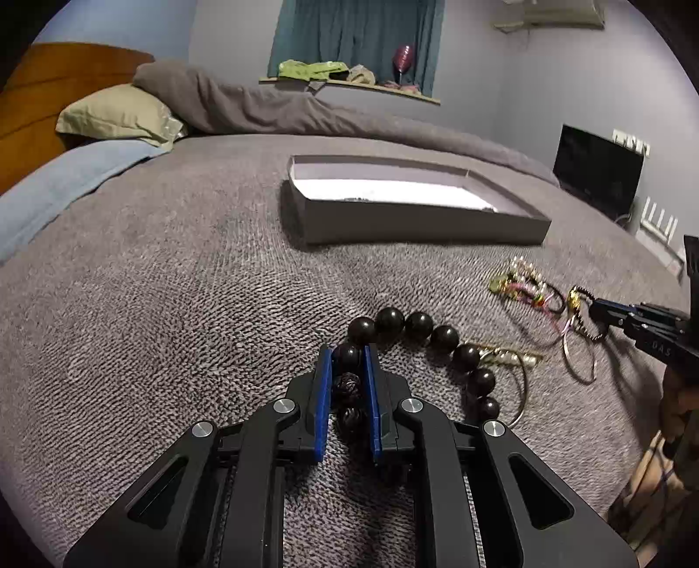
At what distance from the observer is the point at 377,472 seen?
8.8 cm

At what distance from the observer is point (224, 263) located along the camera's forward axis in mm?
157

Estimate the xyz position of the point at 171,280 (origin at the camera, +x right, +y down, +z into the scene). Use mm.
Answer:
(-106, -5, 135)

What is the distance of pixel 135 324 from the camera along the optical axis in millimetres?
106

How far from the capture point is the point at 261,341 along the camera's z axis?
11.4 centimetres

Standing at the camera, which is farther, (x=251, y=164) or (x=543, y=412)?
(x=251, y=164)

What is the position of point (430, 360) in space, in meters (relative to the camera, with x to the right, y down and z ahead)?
(0.040, 0.035, 0.126)

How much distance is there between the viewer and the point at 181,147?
590mm

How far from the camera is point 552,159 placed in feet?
4.872

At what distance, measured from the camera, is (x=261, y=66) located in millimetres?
1539

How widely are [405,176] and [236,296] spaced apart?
33.0 centimetres

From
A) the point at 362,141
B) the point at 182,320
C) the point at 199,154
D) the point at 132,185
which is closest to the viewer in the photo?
the point at 182,320

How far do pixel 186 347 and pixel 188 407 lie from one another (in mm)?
28

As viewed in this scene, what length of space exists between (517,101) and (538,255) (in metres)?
2.634

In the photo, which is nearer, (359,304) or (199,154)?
(359,304)

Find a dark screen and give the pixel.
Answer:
[598,170]

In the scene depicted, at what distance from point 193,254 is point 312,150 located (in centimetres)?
50.4

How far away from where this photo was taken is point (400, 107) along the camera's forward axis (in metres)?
2.004
